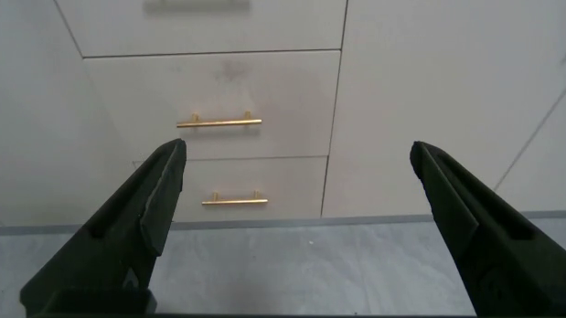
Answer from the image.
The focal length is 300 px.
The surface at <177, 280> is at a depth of 72.8cm.
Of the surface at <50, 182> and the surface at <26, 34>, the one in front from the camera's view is the surface at <26, 34>.
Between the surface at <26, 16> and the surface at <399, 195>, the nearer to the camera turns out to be the surface at <26, 16>.
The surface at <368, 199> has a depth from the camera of 76.5cm.
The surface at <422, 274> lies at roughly 71.5cm from the camera.
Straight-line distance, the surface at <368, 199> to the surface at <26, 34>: 74.9cm.
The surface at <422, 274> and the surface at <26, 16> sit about 90.5cm from each other.
